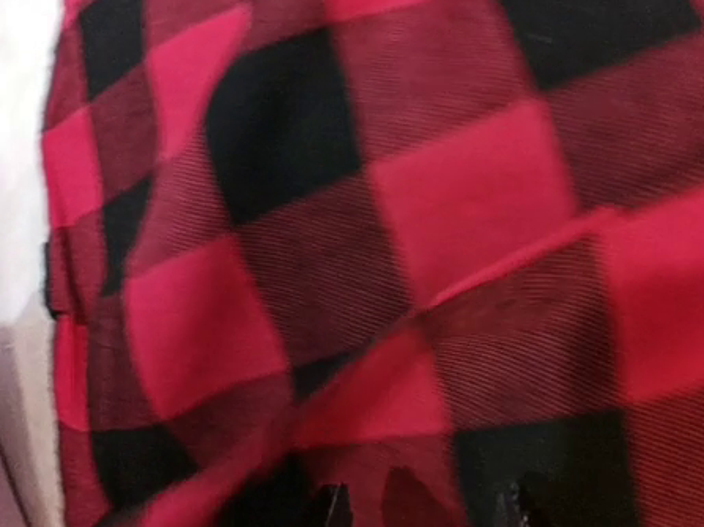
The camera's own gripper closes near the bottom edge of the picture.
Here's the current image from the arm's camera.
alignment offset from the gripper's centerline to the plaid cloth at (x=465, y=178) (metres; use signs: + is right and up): [0.009, 0.049]
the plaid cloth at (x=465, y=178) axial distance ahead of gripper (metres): 0.049
